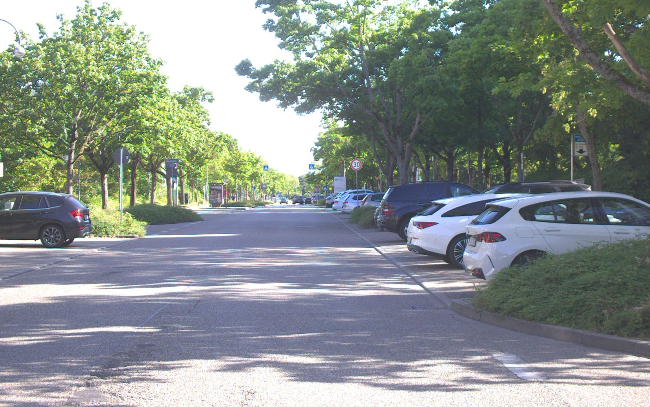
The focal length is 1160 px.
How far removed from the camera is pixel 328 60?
47.6 m

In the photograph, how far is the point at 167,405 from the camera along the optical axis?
27.7 feet

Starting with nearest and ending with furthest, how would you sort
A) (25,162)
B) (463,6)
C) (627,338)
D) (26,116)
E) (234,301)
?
(627,338)
(234,301)
(463,6)
(26,116)
(25,162)

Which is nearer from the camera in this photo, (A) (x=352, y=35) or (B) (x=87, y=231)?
(B) (x=87, y=231)

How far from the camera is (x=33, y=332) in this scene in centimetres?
1274

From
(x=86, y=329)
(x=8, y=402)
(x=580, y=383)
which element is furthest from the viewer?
(x=86, y=329)

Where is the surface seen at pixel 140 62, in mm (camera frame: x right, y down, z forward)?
(-9393, -6978, 59638)

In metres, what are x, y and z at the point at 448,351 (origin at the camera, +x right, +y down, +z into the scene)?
(1.25, 1.50, 11.50)

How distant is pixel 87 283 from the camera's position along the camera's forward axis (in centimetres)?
2031

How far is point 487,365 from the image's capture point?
419 inches

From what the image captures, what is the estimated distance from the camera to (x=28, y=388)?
9063 millimetres

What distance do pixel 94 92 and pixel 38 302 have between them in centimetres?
4536

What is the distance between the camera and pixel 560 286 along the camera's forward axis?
13.4 metres

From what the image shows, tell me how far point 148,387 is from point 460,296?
9.05 meters

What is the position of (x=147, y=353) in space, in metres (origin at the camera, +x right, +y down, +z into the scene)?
(-1.69, 1.47, 11.16)

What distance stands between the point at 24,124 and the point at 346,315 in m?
45.4

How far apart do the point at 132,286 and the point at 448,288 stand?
5215mm

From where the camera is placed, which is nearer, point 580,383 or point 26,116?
point 580,383

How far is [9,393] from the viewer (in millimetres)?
8809

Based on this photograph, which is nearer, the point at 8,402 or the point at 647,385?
the point at 8,402

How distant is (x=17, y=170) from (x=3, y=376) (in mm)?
52456

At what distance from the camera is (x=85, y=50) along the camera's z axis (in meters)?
57.2

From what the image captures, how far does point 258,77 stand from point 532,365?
38496 millimetres
